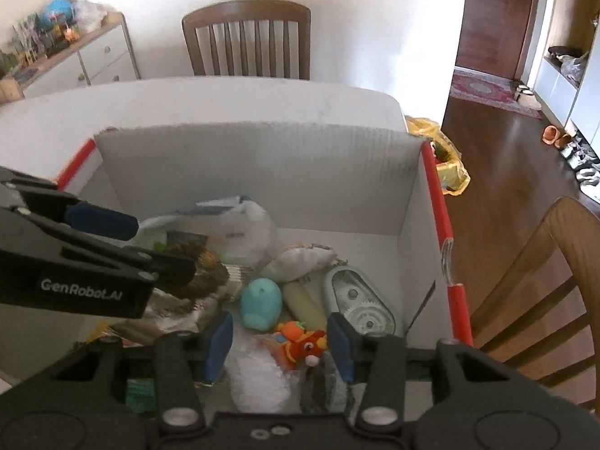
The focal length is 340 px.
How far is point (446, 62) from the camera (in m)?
0.982
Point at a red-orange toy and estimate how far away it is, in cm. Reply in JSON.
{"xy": [304, 340], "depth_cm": 21.3}
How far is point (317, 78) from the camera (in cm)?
116.2
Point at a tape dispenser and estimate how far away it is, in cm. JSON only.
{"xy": [362, 302], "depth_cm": 24.2}
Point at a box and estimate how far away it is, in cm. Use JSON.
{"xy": [266, 168], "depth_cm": 26.1}
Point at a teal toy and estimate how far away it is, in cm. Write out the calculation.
Location: (261, 301)
Edge pixels: (252, 330), (269, 279)
Size in pixels = √((269 − 252)² + (330 − 279)²) = 54 px
True size ≈ 3.9 cm
Distance = focal length × true size ÷ size in pixels = 340 × 3.9 ÷ 54 = 24.6 cm
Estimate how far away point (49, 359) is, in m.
0.203
